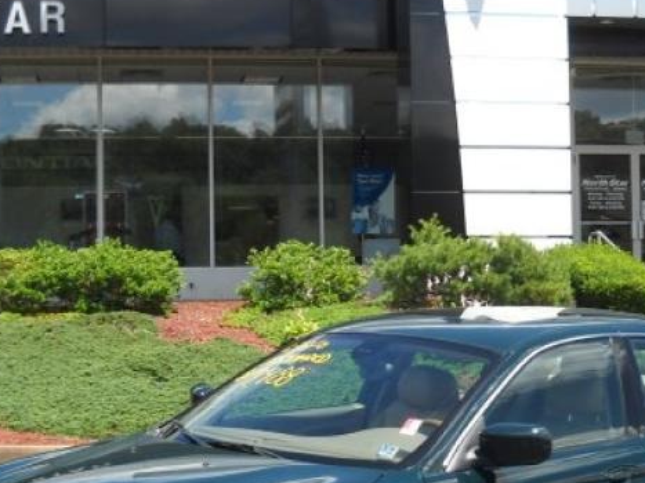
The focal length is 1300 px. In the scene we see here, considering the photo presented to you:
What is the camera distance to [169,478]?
15.3ft

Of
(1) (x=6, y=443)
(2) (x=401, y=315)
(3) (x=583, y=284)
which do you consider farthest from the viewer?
(3) (x=583, y=284)

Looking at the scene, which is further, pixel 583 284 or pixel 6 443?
pixel 583 284

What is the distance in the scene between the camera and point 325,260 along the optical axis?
1725 centimetres

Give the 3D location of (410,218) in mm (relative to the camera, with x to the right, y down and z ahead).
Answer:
(1226, -312, 18104)

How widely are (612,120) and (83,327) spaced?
1066 cm

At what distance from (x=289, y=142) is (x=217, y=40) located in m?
2.40

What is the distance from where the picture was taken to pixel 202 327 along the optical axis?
51.6 feet

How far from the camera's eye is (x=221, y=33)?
768 inches

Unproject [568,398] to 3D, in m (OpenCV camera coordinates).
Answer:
(1.03, 0.65, 5.39)

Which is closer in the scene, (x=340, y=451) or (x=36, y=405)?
(x=340, y=451)

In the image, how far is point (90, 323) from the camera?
604 inches

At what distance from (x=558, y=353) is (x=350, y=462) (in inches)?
44.7

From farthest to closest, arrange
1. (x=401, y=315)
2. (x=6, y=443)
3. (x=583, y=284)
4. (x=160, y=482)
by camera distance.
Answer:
(x=583, y=284) → (x=6, y=443) → (x=401, y=315) → (x=160, y=482)

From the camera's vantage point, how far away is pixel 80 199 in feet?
68.4

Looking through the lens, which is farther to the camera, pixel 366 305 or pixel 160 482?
pixel 366 305

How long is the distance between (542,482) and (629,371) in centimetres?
88

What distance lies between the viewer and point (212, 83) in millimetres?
21106

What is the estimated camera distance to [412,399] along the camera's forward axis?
206 inches

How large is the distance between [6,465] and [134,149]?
52.5 ft

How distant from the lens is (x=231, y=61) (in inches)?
828

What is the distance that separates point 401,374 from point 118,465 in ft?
4.05

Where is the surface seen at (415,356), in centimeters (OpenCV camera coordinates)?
(39, 49, 546)
